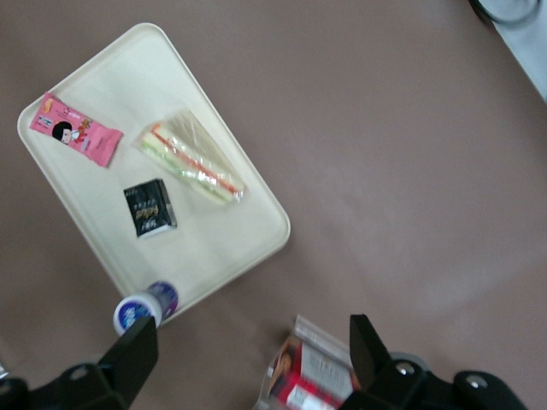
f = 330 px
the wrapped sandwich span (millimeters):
149
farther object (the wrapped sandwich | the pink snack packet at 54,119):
pink snack packet
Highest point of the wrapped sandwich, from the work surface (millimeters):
103
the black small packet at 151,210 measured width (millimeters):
53
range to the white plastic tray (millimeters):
479
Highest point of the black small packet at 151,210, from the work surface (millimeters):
30
